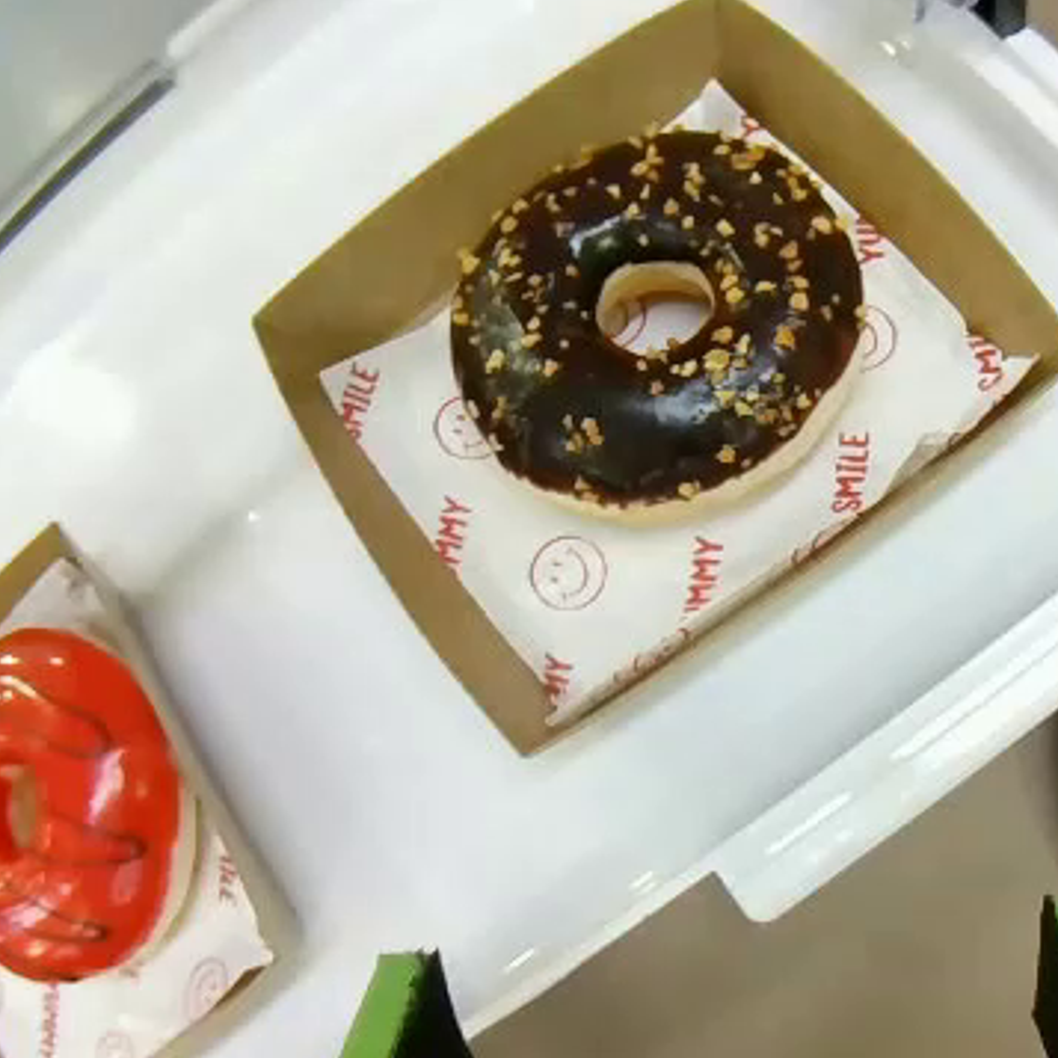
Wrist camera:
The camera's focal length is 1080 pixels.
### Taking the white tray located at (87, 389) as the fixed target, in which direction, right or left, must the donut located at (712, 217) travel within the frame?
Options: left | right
left

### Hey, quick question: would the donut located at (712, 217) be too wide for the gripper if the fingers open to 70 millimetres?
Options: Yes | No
Yes

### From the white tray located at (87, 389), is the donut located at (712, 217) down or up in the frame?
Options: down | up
up

